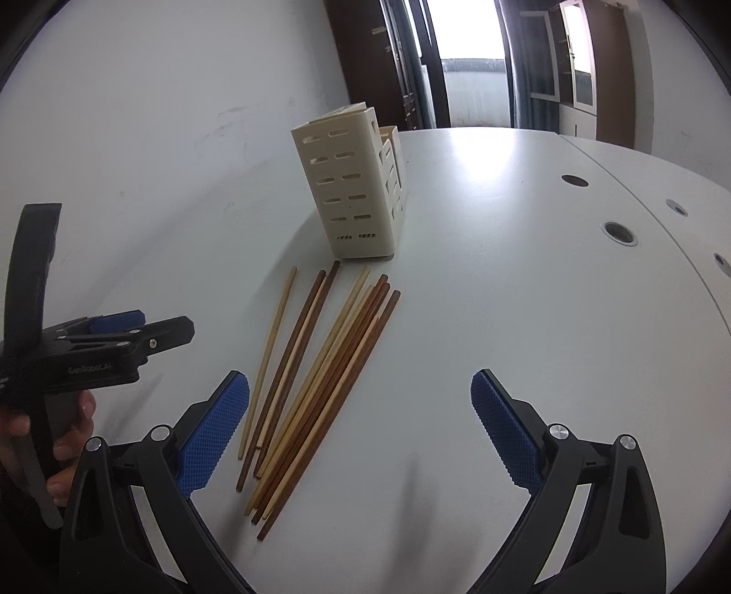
Need depth of the spot at (363, 462) from the camera.
Options: 10.1 cm | 15.8 cm | 6.5 cm | 24.6 cm
15.8 cm
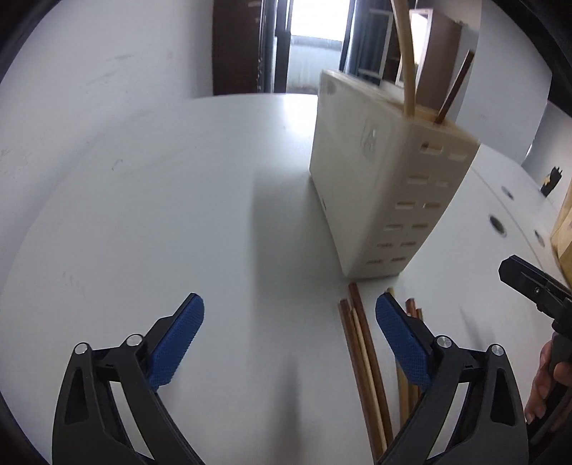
Need depth of the spot at (284, 76) from the camera.
Options: 125.7 cm | 914.2 cm | 243.6 cm | 471.9 cm
243.6 cm
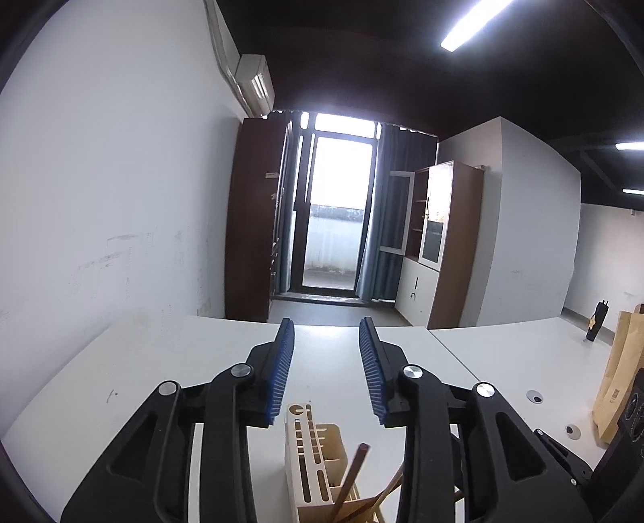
Need depth of the spot at (297, 86) from the camera.
Options: 113.1 cm | 58.3 cm | 219.5 cm
219.5 cm
